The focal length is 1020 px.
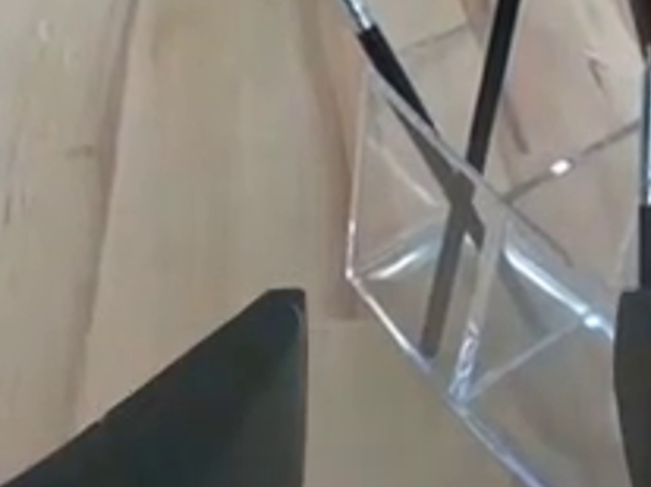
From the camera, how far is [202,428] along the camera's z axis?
7.3cm

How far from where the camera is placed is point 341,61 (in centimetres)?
39.5

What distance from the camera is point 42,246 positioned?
1.043ft

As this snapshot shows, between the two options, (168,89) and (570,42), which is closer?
(168,89)

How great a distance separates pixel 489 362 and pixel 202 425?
230 mm

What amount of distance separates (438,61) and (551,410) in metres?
0.166

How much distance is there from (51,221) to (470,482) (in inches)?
6.01

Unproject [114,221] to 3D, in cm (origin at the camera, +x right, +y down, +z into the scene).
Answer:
(-6.6, -0.8, 32.7)

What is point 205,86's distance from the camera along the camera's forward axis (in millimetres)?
378

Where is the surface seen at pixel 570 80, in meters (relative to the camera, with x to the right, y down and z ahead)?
(0.098, -0.065, 0.396)

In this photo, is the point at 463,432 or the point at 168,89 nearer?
the point at 463,432

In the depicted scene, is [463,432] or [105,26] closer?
[463,432]

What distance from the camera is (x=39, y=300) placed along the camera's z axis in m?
0.303

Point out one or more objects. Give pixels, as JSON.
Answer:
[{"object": "clear cup", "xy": [542, 296]}]

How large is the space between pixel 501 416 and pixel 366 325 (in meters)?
0.048

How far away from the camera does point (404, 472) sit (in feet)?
0.883

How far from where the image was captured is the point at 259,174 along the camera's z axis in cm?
34.6

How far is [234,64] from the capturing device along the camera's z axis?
389mm
